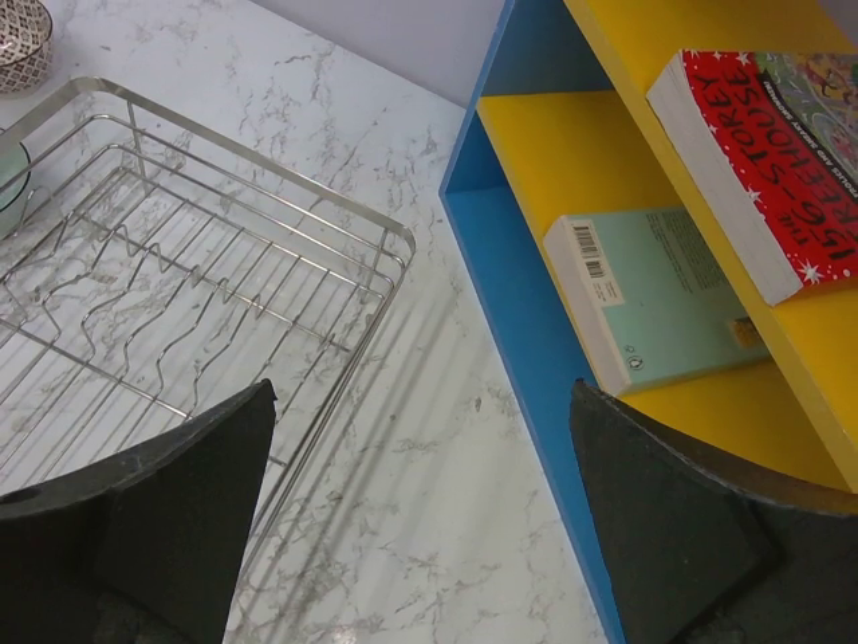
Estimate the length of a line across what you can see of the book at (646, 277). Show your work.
Physical span ≈ 12.9 cm
Endpoints: (621, 212), (685, 377)
Span in pixels = √((685 − 621)² + (377 − 212)²) = 177 px
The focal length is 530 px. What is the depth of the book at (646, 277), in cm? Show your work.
Depth = focal length × physical span ÷ span in pixels = 530 × 12.9 ÷ 177 = 38.6 cm
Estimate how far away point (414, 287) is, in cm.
52.3
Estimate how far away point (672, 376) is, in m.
0.343
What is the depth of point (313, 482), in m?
0.425
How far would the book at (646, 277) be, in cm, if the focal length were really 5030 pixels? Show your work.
Depth = focal length × physical span ÷ span in pixels = 5030 × 12.9 ÷ 177 = 366.6 cm
